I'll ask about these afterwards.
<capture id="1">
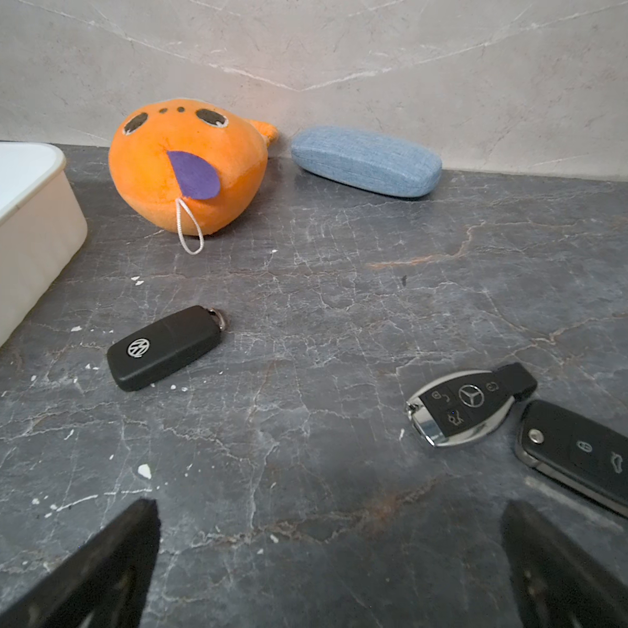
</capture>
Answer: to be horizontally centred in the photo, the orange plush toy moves right.
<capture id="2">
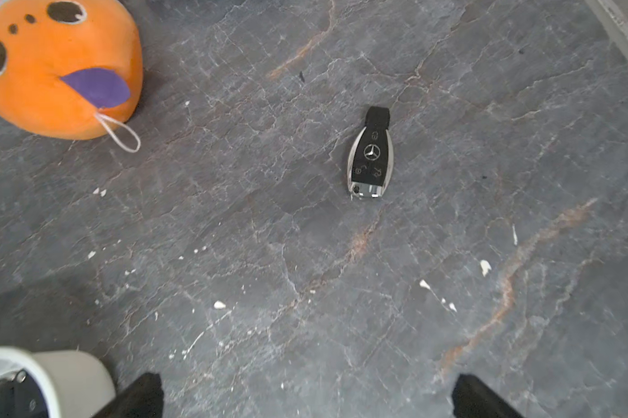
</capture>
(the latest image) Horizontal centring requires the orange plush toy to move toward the right.
